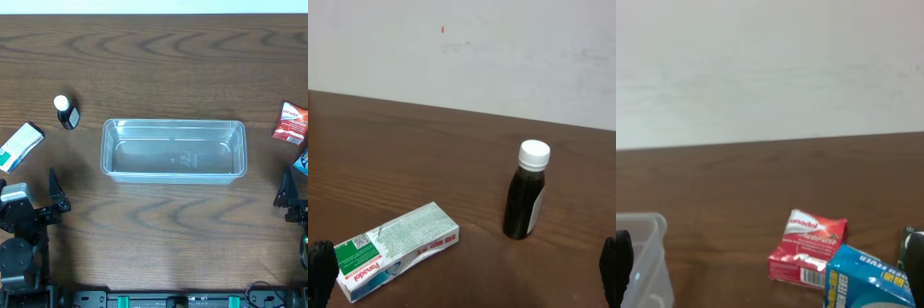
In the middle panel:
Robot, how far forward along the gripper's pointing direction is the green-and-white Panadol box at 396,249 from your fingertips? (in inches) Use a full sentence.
Along the gripper's pointing direction, the green-and-white Panadol box at 396,249 lies ahead of the fingertips by 4.9 in.
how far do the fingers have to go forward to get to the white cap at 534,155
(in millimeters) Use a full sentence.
The approach depth from the fingertips to the white cap at 534,155 is about 169 mm.
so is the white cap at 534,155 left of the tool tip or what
No.
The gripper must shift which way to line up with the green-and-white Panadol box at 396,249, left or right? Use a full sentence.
Relative to the gripper, the green-and-white Panadol box at 396,249 is on the left.
